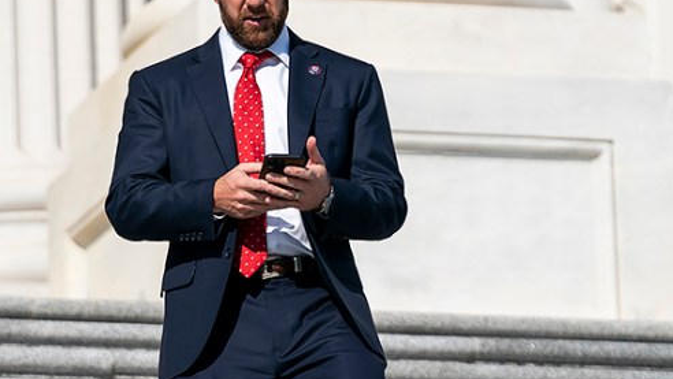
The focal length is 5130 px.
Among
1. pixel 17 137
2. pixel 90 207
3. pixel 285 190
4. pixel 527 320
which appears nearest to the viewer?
pixel 285 190

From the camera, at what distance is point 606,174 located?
19.7 meters

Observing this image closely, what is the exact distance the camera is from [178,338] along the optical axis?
11534 mm

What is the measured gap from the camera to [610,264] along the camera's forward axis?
64.6ft

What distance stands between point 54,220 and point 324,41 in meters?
2.91

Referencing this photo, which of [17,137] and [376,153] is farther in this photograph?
[17,137]

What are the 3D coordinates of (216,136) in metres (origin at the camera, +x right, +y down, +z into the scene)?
(-0.28, -0.12, 11.94)

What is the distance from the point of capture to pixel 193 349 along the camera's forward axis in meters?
11.4

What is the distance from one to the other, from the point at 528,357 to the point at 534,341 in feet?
0.49

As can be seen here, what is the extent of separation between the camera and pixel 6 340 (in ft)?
54.6

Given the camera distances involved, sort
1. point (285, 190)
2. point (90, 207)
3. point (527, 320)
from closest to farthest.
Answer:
point (285, 190)
point (527, 320)
point (90, 207)

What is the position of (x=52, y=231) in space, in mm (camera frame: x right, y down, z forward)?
(-1216, 182, 21980)

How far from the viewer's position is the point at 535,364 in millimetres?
16793

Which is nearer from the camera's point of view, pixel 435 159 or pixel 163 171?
pixel 163 171

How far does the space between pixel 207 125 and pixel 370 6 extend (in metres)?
7.64

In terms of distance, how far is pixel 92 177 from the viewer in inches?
824

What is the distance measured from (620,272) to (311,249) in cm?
811

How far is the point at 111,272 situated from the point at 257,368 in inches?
357

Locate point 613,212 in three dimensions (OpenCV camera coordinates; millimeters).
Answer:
(1060, 89, 19678)

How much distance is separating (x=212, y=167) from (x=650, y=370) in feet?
17.8

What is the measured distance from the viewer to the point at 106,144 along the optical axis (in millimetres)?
20653

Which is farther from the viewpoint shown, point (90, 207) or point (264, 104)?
point (90, 207)

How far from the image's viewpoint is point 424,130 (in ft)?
63.0
